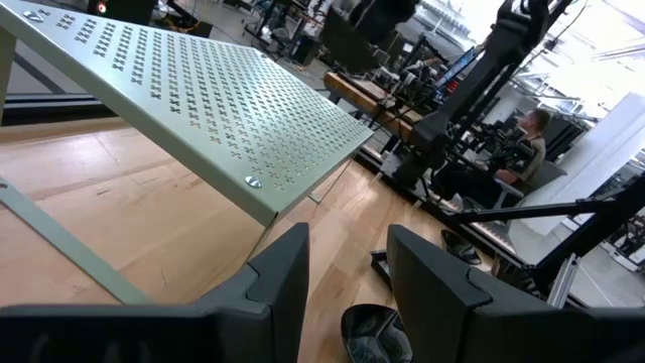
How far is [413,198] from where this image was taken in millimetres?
829

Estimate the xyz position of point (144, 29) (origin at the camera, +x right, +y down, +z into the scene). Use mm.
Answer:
(-171, -147, 307)

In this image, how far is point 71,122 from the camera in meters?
0.370

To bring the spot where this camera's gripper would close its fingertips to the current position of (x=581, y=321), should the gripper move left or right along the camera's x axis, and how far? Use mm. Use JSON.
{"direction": "right", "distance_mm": 20}

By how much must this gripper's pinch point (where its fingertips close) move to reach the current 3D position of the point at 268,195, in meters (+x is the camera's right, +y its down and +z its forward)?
(-0.042, -0.013, 0.074)

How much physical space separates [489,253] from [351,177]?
513 mm

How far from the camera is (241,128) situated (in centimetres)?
24.1

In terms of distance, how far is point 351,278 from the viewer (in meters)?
0.412

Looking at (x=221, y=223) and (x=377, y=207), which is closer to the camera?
(x=221, y=223)

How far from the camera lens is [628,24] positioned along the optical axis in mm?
3735

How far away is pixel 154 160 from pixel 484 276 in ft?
1.335

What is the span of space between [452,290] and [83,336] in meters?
0.060

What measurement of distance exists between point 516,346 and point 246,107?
26.8 centimetres

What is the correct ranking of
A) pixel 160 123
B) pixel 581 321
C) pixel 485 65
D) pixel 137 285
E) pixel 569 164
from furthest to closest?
pixel 569 164
pixel 485 65
pixel 137 285
pixel 160 123
pixel 581 321

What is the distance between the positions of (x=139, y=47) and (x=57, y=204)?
0.501ft

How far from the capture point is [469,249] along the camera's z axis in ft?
2.508

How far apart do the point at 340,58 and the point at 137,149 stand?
0.267 m

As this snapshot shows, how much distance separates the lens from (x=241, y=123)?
9.75 inches

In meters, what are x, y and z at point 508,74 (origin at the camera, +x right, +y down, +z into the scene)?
(0.391, -0.236, 0.690)

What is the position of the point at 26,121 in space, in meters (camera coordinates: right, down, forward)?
(-0.309, -0.066, 0.334)

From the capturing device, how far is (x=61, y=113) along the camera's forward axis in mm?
363

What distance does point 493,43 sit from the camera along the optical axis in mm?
641

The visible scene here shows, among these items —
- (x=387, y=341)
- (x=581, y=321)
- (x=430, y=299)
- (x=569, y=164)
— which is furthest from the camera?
(x=569, y=164)

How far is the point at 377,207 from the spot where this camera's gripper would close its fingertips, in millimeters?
551

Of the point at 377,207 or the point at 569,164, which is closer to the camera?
the point at 377,207

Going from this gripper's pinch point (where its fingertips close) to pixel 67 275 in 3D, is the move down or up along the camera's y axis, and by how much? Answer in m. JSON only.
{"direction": "down", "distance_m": 0.048}
